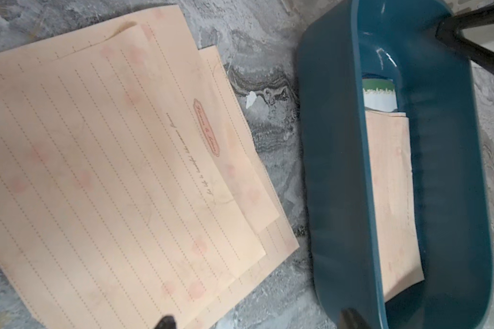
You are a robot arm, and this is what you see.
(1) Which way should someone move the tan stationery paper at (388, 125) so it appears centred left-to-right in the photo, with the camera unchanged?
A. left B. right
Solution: A
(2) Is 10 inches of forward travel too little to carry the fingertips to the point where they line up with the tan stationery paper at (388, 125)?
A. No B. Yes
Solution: A
